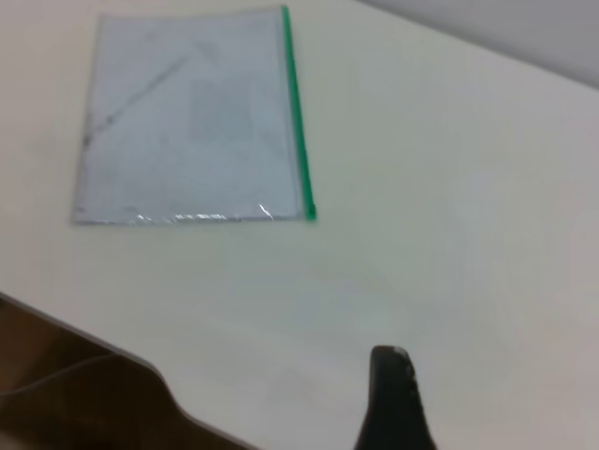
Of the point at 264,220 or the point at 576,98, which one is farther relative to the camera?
the point at 576,98

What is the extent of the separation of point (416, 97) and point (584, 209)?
231mm

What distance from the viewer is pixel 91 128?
610 mm

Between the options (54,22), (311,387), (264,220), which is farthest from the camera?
(54,22)

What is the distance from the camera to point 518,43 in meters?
0.740

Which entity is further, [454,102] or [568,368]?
[454,102]

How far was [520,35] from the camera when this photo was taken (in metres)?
0.729

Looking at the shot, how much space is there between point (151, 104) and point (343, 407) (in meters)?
0.387

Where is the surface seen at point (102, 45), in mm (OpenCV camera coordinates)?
(-228, -219, 681)

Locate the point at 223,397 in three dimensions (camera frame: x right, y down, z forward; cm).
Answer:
(-5.9, 13.7, 47.0)

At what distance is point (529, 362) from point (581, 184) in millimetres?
244

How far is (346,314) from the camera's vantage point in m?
0.525

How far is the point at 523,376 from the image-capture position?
1.680 ft

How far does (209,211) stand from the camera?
570 mm

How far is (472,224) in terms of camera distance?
602 millimetres

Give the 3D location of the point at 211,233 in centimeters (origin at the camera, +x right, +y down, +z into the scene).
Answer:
(-8.1, 0.4, 55.7)

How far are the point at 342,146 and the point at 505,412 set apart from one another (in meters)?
0.318

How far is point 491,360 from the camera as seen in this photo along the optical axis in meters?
0.517

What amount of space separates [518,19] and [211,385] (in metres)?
0.575

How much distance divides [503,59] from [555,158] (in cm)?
17.1

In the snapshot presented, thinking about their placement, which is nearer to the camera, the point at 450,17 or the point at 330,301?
the point at 330,301

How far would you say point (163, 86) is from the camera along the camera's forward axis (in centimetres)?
65.6

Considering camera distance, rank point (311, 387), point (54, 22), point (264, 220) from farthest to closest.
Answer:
point (54, 22), point (264, 220), point (311, 387)
